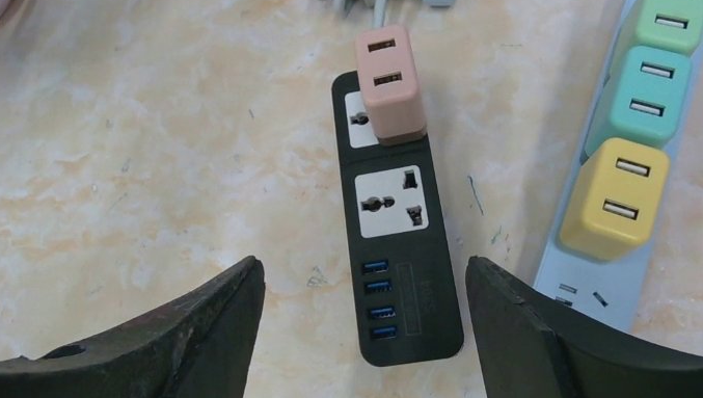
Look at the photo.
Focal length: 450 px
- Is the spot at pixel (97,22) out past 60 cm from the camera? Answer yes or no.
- no
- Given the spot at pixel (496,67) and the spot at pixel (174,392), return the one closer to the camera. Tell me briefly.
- That's the spot at pixel (174,392).
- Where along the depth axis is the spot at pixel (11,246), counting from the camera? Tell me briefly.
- 30.6 cm or so.
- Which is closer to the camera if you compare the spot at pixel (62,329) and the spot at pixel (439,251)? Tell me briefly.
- Should be the spot at pixel (439,251).
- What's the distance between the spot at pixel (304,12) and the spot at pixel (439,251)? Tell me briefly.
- Somewhere around 19.9 cm.
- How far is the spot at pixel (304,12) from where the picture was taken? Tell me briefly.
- Roughly 31.4 cm from the viewpoint.
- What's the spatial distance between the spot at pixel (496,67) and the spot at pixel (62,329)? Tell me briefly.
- Straight line: 30.8 cm.
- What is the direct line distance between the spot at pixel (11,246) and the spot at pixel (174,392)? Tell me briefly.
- That's roughly 29.3 cm.
